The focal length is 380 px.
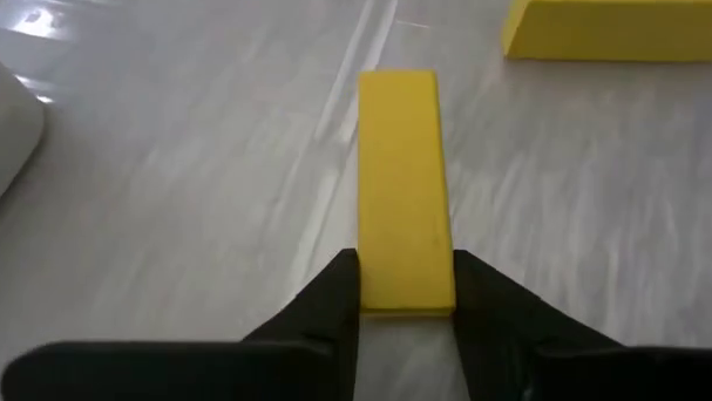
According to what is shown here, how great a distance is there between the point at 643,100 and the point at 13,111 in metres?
0.211

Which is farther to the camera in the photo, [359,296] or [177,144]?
[177,144]

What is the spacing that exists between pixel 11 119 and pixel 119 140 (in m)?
0.031

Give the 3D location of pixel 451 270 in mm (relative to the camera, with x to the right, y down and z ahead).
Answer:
(25, 18, 98)

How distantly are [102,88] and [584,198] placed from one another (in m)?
0.173

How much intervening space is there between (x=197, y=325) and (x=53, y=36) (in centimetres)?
13.7

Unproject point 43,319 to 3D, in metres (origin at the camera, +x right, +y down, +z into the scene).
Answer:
(-0.091, 0.035, 0.110)

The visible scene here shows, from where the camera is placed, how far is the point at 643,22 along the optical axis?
123mm

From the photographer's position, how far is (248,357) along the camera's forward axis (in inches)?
1.42

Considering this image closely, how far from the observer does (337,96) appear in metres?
0.136

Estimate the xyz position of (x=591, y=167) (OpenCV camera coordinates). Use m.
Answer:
(0.075, -0.011, 0.120)

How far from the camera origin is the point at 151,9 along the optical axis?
0.519 ft

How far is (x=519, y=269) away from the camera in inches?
4.29

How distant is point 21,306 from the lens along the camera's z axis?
0.112 meters

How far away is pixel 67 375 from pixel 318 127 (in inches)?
4.12

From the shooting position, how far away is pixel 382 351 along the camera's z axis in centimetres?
10.2

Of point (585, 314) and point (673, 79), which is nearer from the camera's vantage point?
point (585, 314)

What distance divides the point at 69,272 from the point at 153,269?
26 mm

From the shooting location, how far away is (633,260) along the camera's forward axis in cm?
10.8

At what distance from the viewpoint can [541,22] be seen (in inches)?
4.98

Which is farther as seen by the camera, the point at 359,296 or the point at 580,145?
the point at 580,145
